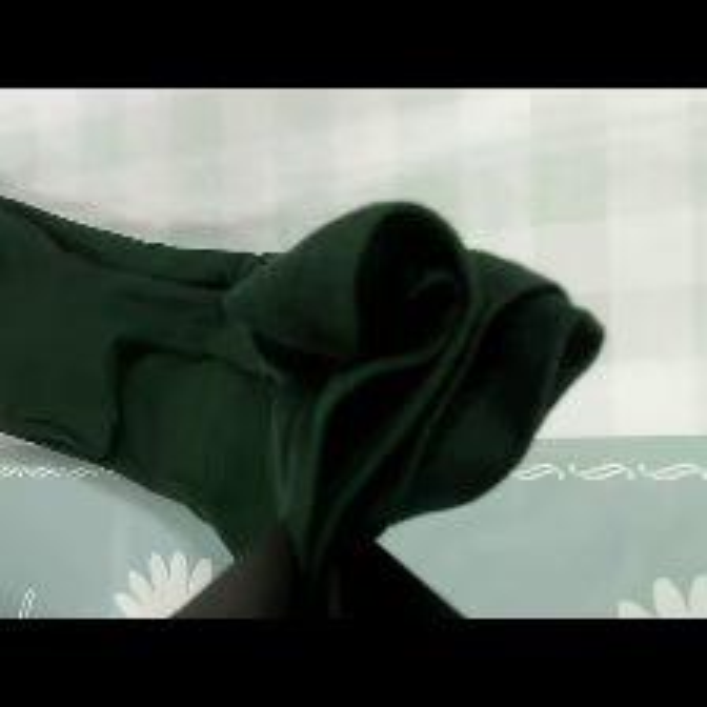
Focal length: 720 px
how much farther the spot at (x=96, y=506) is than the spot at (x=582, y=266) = 10.1 centimetres.
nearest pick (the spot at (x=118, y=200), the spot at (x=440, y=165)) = The spot at (x=440, y=165).
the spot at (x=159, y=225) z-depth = 50.0 centimetres.
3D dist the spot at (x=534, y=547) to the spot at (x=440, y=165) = 22.7 centimetres.
